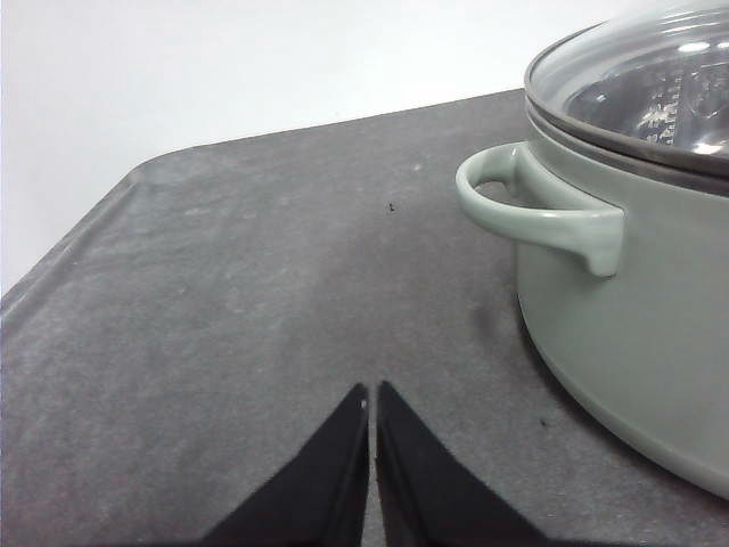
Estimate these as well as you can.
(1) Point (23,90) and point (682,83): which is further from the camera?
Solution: Point (23,90)
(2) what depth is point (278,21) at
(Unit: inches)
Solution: 26.1 inches
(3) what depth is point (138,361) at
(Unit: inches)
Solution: 13.9 inches
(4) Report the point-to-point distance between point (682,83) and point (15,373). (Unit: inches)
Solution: 18.4 inches
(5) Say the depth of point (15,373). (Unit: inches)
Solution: 14.5 inches
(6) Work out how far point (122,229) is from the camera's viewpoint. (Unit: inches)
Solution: 21.7 inches
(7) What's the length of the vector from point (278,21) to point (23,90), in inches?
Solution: 14.3 inches
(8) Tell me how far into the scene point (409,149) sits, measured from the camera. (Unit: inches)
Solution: 23.7 inches
